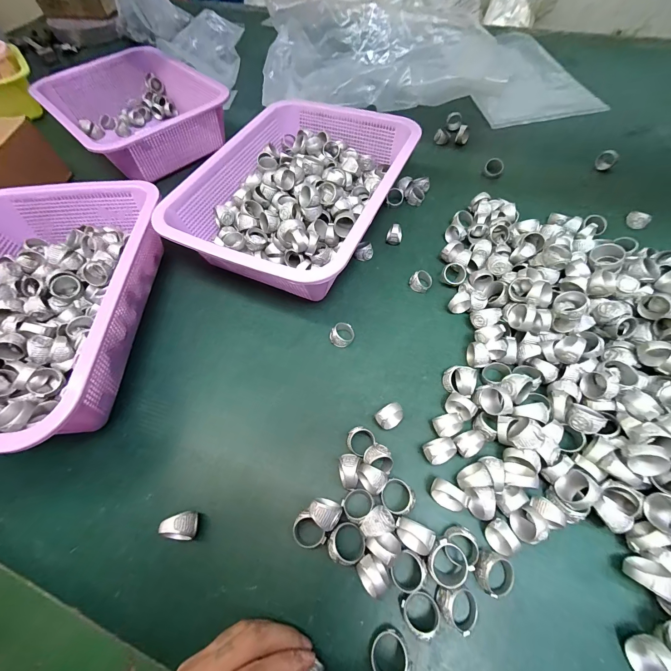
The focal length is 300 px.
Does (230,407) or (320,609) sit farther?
(230,407)

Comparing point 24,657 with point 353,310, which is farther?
point 24,657

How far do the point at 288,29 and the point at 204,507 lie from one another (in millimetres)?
885

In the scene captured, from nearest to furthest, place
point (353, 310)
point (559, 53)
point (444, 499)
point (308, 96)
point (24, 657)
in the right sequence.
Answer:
point (444, 499)
point (353, 310)
point (308, 96)
point (559, 53)
point (24, 657)

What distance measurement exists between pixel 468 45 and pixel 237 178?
1.922 feet

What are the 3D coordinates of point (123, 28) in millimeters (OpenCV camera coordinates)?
(-524, -758, 751)

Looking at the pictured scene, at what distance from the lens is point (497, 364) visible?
298mm

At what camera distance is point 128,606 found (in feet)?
0.727

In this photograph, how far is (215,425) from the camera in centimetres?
29.0

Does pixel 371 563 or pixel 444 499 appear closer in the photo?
pixel 371 563

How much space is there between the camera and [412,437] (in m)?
0.276

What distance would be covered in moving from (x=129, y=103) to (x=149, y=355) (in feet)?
1.806

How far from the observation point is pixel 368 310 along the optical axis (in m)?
0.351

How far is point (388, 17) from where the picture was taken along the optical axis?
62.6 centimetres

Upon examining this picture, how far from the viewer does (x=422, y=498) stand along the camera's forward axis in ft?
0.824

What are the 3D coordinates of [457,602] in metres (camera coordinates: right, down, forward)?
(0.088, 0.192, 0.219)

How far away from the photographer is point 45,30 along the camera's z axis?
792mm

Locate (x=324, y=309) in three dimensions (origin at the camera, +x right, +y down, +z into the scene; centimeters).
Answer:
(-1.2, -3.0, 35.1)

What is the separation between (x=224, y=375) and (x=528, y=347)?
30.1 centimetres

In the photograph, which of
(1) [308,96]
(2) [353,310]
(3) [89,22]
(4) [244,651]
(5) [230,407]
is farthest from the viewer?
(3) [89,22]

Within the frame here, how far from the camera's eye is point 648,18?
1.169m

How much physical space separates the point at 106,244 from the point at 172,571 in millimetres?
335

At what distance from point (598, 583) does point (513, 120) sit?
0.639m
